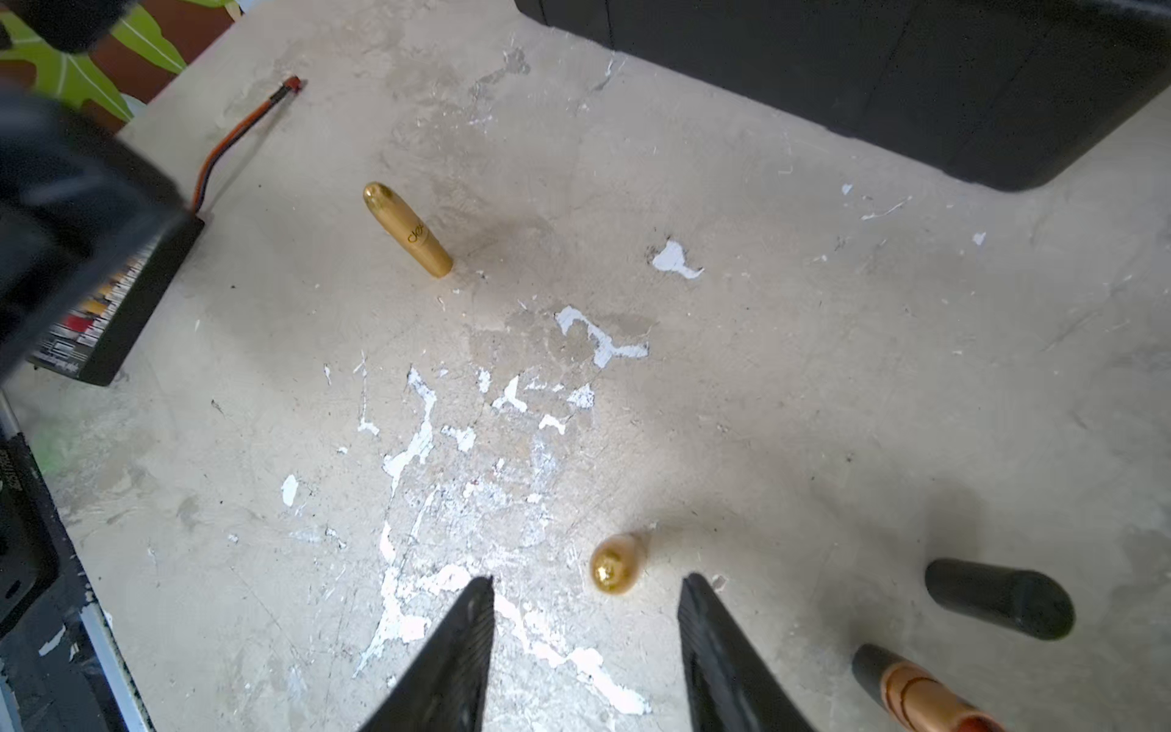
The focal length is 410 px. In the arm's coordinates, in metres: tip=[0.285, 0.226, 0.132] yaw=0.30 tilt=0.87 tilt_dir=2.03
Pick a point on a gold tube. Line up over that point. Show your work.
Gold tube: pixel (613, 565)
Where the gripper would land: (611, 581)
Error right in the image ≈ 0.001 m
Error up in the image ≈ 0.005 m
Image right, in the arm's axes = (cos(yaw), sin(yaw)) = (cos(0.30), sin(0.30)) = (0.955, 0.296)
Image up, in the arm's axes = (-sin(yaw), cos(yaw)) = (-0.296, 0.955)
Move = error right × image right + error up × image up = 0.001 × (0.955, 0.296) + 0.005 × (-0.296, 0.955) = (-0.001, 0.005) m
New position = tip + move = (0.285, 0.226) + (-0.001, 0.005) = (0.284, 0.231) m
Length of the move = √((-0.001)² + 0.005²) = 0.005 m
Already lined up (within 0.02 m)? 0.005 < 0.02, so yes
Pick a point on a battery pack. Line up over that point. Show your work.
Battery pack: pixel (120, 304)
Where the gripper would land: (611, 581)
Error right in the image ≈ -0.381 m
Error up in the image ≈ 0.167 m
Image right, in the arm's axes = (cos(yaw), sin(yaw)) = (cos(0.30), sin(0.30)) = (0.955, 0.296)
Image up, in the arm's axes = (-sin(yaw), cos(yaw)) = (-0.296, 0.955)
Move = error right × image right + error up × image up = -0.381 × (0.955, 0.296) + 0.167 × (-0.296, 0.955) = (-0.413, 0.047) m
New position = tip + move = (0.285, 0.226) + (-0.413, 0.047) = (-0.128, 0.273) m
Length of the move = √((-0.413)² + 0.047²) = 0.416 m
Already lined up (within 0.02 m)? 0.416 ≥ 0.02, so no
